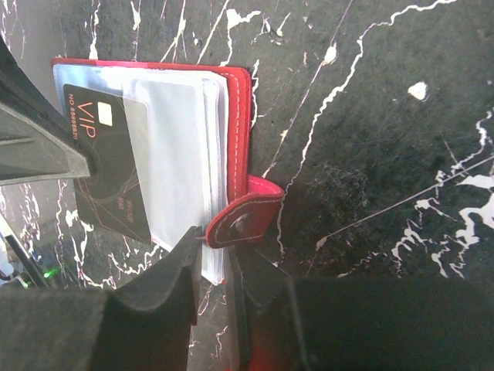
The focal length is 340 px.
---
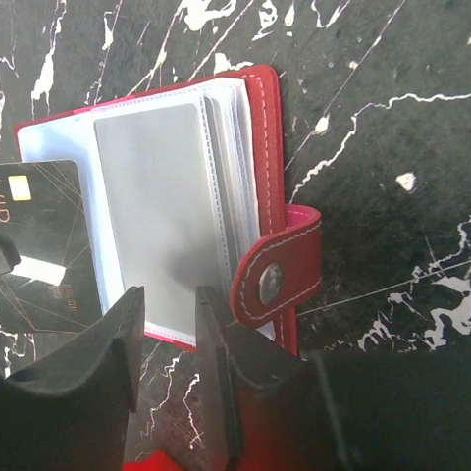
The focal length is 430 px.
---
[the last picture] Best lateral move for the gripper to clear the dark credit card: right.
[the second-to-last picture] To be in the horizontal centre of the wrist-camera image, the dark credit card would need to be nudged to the right.
